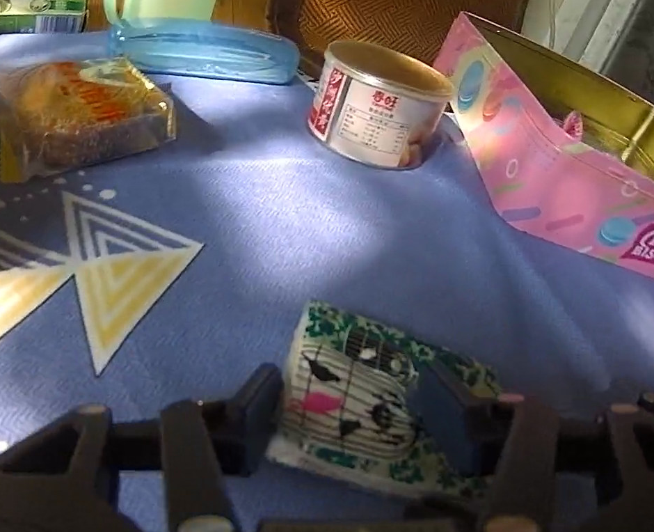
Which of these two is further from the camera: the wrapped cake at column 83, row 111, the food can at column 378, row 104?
The food can
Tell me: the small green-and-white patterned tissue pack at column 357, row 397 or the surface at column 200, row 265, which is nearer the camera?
The small green-and-white patterned tissue pack at column 357, row 397
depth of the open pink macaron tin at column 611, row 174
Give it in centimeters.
28.2 centimeters
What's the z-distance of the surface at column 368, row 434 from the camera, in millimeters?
143 millimeters
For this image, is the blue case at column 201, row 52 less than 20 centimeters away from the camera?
No
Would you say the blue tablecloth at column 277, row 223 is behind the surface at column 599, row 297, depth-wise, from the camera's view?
No
